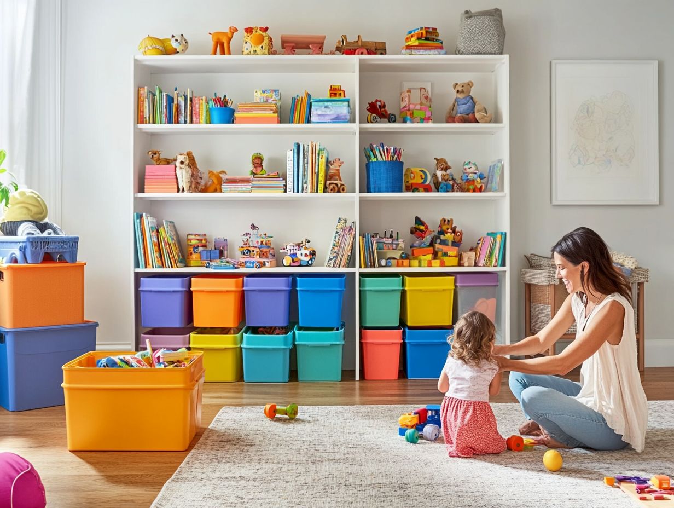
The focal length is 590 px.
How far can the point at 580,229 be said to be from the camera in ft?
7.30

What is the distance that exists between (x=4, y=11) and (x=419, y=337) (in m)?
3.06

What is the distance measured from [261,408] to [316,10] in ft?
8.31

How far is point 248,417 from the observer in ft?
8.91

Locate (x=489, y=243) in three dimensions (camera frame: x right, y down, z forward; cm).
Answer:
(93, -7, 363)

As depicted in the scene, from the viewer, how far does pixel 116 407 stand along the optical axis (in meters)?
2.30

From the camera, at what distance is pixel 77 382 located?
2.27 metres

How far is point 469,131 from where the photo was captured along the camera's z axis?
3799 mm

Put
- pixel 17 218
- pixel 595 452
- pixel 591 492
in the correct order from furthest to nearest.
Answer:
pixel 17 218, pixel 595 452, pixel 591 492

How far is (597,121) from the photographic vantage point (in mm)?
3871

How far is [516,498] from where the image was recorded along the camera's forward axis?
1.83m

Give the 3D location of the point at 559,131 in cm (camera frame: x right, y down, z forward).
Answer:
(146, -80, 388)

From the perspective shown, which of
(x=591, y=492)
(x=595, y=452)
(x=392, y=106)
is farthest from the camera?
(x=392, y=106)

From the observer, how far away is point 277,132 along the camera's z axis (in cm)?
383

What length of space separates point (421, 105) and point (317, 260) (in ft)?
3.92

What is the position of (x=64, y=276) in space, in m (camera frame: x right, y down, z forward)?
(-1.41, 0.12, 3.07)

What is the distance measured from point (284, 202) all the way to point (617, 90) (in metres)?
2.30

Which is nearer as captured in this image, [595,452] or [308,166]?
[595,452]

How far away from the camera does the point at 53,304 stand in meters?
3.02

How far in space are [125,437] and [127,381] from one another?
0.23 meters

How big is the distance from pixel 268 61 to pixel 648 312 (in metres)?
2.94

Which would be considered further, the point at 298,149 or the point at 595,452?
the point at 298,149
